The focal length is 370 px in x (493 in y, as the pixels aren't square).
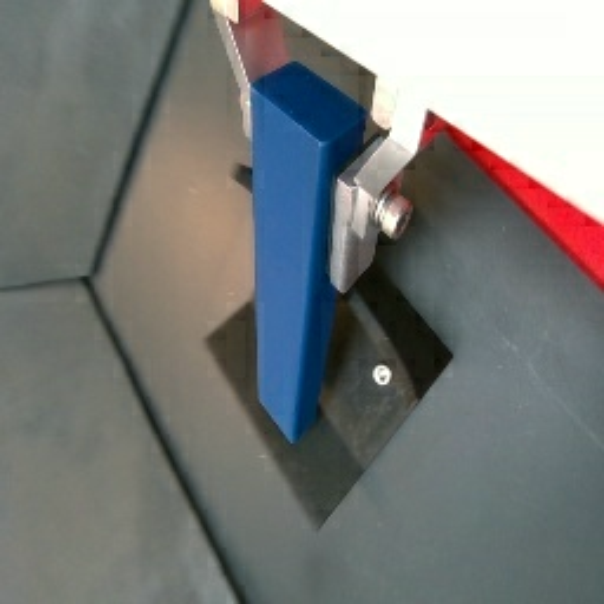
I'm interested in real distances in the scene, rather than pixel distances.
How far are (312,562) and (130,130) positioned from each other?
0.311 m

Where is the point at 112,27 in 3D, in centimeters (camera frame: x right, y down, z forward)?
(-14.9, -16.8, 29.7)

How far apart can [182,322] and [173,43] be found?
17.8 cm

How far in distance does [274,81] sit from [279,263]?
5.1 centimetres

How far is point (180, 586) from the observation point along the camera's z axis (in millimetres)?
296

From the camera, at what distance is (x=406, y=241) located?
0.216 m

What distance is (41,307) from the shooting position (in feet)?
1.270

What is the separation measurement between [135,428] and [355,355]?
0.742ft

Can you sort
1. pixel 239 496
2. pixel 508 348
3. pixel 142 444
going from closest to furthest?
1. pixel 508 348
2. pixel 239 496
3. pixel 142 444

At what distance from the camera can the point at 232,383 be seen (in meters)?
0.247

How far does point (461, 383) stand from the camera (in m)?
0.204

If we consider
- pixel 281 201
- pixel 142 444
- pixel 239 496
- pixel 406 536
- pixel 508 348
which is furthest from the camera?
pixel 142 444

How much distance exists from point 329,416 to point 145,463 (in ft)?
0.618

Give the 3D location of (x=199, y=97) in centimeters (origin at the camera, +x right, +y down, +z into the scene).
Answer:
(-7.8, -12.4, 29.7)

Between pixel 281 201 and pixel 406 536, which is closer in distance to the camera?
pixel 281 201

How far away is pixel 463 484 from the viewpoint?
0.676ft

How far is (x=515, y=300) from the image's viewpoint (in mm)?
187

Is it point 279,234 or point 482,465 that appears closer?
point 279,234

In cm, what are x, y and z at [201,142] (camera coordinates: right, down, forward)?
(-7.6, -9.7, 29.8)

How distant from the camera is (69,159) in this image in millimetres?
339

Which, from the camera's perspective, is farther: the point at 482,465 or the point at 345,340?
the point at 345,340

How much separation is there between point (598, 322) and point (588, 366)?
0.054 ft

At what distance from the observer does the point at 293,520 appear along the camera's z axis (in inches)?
10.68
